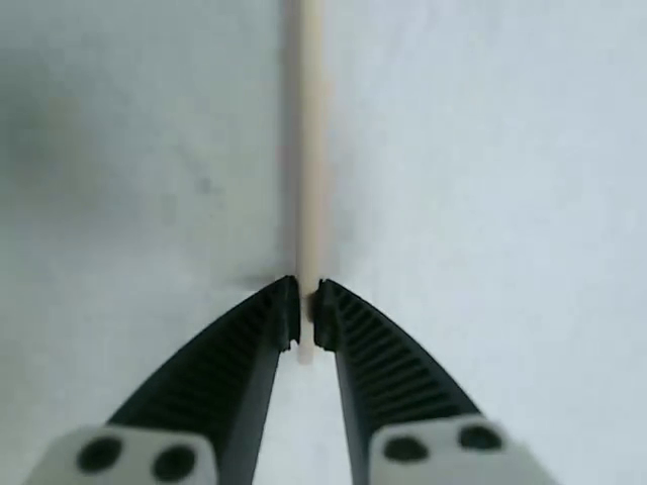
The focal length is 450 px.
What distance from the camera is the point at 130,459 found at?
0.239ft

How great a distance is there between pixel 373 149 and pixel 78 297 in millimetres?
109

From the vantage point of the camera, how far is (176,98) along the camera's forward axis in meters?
0.130

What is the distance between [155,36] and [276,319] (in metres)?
0.083

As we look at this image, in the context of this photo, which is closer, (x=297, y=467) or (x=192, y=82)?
(x=192, y=82)

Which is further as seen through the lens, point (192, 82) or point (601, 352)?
point (601, 352)

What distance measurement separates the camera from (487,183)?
5.88 inches

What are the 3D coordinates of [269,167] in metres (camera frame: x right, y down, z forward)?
(-0.019, -0.023, 0.139)

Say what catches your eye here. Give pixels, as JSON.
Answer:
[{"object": "chopstick", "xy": [308, 152]}]

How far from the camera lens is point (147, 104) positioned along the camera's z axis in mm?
130

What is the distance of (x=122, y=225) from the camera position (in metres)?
0.144

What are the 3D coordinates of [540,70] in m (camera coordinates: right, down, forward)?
(0.062, -0.052, 0.137)

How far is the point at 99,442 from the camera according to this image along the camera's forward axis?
7.6 centimetres

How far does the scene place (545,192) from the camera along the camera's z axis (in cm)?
15.1

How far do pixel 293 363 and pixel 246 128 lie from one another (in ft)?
0.277

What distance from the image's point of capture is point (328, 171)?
0.144m

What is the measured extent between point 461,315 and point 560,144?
0.067 m
